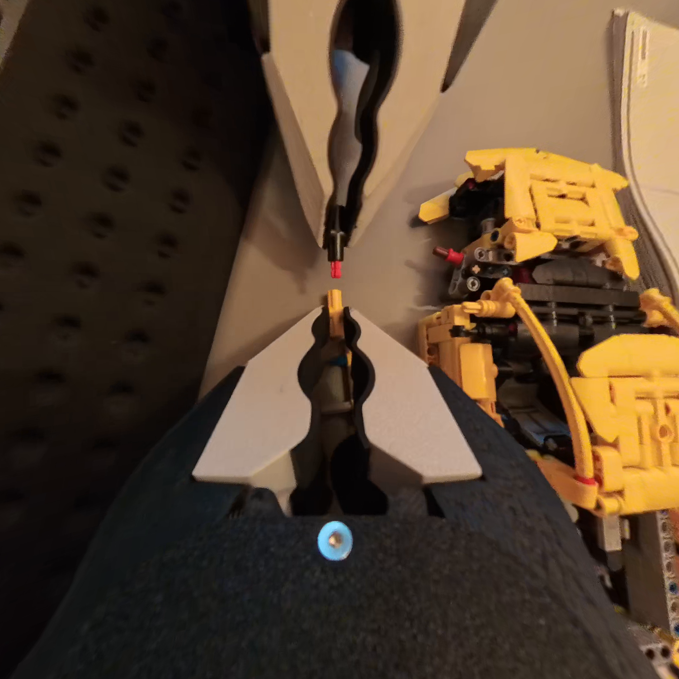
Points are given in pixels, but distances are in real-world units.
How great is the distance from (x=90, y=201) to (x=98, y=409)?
0.276ft

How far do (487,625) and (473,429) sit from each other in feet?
0.131

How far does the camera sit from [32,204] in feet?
0.372

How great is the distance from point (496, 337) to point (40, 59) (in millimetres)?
219

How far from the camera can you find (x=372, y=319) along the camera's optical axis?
0.528 ft

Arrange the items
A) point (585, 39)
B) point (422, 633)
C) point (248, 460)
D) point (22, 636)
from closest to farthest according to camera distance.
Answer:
point (422, 633)
point (248, 460)
point (22, 636)
point (585, 39)

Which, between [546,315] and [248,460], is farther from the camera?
[546,315]

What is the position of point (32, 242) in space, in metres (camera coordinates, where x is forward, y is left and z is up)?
(0.112, 0.118, 0.037)

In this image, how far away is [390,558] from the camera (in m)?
0.047

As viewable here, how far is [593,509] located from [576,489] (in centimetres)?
1.0

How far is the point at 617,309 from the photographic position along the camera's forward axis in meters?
0.140

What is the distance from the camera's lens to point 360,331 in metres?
0.114

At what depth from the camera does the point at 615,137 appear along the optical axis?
0.207m

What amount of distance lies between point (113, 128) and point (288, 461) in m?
0.155

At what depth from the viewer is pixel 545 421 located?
0.445ft

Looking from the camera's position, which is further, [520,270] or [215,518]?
[520,270]

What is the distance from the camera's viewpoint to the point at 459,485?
62 mm

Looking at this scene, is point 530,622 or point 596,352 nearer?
point 530,622

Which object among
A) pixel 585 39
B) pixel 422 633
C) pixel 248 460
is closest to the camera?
pixel 422 633

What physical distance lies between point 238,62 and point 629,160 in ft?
0.847

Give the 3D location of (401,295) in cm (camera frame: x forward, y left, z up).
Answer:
(16.6, -3.6, 2.5)

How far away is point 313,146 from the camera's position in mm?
104

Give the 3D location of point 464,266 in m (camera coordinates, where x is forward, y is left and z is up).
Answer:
(0.152, -0.066, 0.038)
